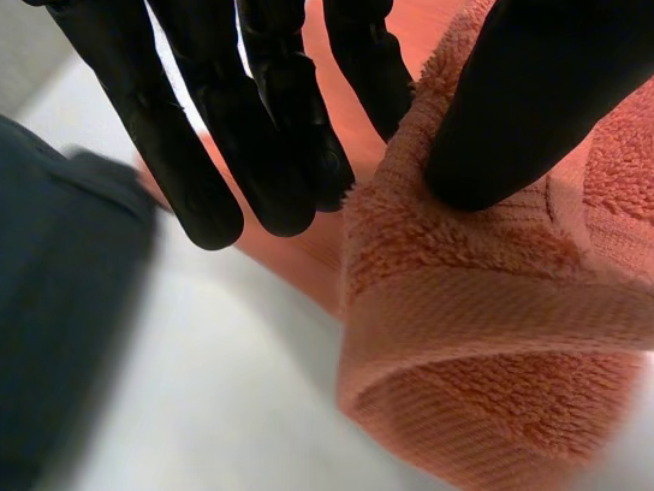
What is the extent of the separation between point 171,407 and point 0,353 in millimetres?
75

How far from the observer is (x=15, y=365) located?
0.656ft

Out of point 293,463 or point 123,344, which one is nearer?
point 293,463

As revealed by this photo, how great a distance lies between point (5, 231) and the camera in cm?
21.4

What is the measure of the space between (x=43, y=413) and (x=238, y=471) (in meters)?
0.09

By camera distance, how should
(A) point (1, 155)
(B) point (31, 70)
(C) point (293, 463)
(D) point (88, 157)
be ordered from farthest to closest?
(B) point (31, 70)
(D) point (88, 157)
(A) point (1, 155)
(C) point (293, 463)

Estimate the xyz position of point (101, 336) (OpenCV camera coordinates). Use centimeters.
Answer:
(-10.8, 4.4, 23.0)

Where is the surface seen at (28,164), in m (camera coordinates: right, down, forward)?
(-0.150, -0.041, 0.239)

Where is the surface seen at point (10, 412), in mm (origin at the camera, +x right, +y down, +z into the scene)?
(-131, 69, 198)

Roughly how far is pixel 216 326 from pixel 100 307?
5.6 cm

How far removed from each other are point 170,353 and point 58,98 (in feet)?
1.40

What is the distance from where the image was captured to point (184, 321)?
24.5 cm

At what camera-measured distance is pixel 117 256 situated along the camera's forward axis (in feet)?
0.79

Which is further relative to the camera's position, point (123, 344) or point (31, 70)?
point (31, 70)

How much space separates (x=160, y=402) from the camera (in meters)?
0.23

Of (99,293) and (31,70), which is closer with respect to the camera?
(99,293)

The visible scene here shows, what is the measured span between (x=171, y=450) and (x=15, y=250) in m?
0.11

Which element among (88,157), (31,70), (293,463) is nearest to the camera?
(293,463)

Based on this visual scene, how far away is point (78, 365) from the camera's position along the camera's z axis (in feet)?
0.72

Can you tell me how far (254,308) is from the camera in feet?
0.79

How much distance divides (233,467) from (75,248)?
12.6cm

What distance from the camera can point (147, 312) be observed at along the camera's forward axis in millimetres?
252

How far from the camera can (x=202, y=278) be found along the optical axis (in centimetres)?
25.6
